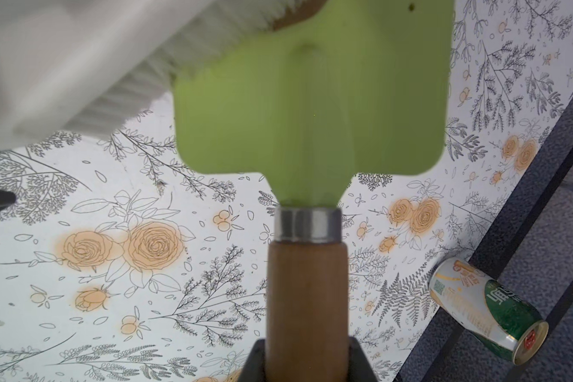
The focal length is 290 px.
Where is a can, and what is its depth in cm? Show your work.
Position in the image: (506, 323)
Endpoints: (470, 331), (502, 286)
Apparent span = √((502 − 470)² + (331 − 286)²) = 55 px
Real span ≈ 5.9 cm
Distance = focal length × real span / apparent span = 290 × 5.9 / 55 = 31.1 cm
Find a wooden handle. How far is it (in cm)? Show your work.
Position in the image: (306, 341)
Endpoints: (265, 344), (348, 344)
Apparent span = 348 − 265 = 83 px
Real span ≈ 1.9 cm
Distance = focal length × real span / apparent span = 290 × 1.9 / 83 = 6.6 cm
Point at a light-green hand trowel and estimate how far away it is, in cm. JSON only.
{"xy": [372, 71], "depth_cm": 7.7}
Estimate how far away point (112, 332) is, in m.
0.23
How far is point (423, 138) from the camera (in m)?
0.08
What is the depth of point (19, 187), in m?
0.17
